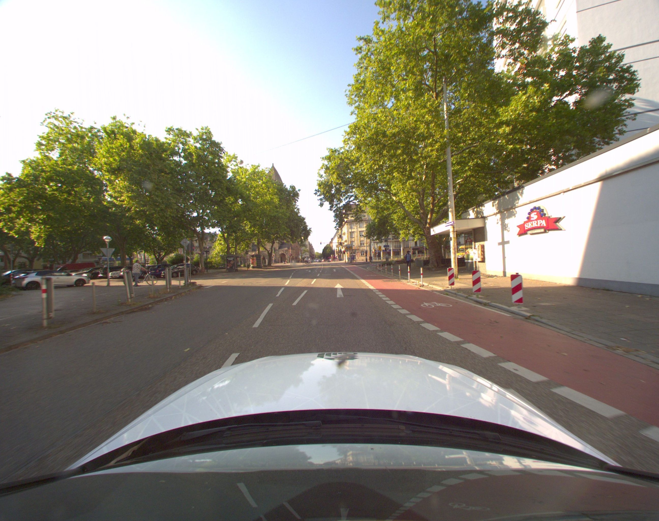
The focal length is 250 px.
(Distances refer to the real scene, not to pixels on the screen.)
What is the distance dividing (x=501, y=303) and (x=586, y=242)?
14.9ft

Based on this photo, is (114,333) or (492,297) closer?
(114,333)

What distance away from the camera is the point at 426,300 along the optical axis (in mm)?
8317

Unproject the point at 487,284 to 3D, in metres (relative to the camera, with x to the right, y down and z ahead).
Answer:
(6.87, 1.11, 11.03)

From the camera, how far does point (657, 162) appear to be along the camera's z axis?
645 cm

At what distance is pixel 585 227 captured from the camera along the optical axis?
28.2ft

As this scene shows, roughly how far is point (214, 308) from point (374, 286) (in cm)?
744

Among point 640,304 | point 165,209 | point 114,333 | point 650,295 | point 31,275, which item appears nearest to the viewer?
point 114,333

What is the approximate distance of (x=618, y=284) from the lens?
757 centimetres

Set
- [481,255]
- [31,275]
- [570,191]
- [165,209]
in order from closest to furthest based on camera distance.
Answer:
[570,191], [481,255], [31,275], [165,209]

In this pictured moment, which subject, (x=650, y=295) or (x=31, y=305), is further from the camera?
(x=31, y=305)

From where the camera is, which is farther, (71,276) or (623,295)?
(71,276)

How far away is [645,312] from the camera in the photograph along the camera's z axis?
537cm

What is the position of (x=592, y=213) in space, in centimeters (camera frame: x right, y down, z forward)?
(871, -152, 831)

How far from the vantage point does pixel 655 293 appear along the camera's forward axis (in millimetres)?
6627

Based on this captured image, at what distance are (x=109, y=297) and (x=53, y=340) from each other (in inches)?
288

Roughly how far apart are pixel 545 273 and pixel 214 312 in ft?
42.6

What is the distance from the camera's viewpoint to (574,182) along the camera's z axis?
8.81 meters

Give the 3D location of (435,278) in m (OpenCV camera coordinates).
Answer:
(6.14, 1.15, 14.85)

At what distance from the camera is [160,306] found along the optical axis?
348 inches

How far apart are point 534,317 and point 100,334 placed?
9733mm

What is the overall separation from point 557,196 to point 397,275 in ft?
36.2

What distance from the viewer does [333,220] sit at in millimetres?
28296
